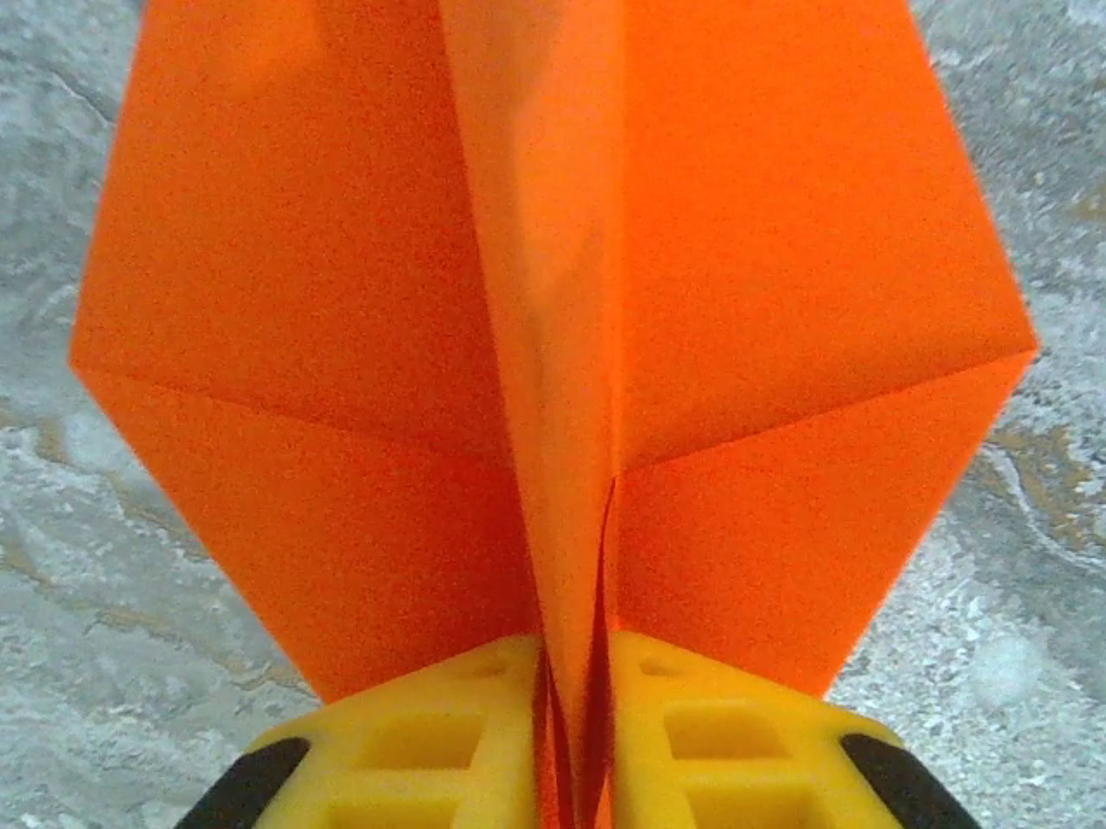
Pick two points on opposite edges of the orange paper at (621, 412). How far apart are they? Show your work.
Actual size ≈ 12.2 cm
Edges: (108, 412), (994, 412)
Apparent size = 994 − 108 = 886 px
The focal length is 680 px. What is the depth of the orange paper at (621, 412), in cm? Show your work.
Distance = focal length × actual size ÷ apparent size = 680 × 12.2 ÷ 886 = 9.4 cm
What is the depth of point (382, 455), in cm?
8.9
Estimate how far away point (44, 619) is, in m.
0.102
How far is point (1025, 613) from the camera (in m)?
0.109
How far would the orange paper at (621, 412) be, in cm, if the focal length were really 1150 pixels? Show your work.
Distance = focal length × actual size ÷ apparent size = 1150 × 12.2 ÷ 886 = 15.8 cm
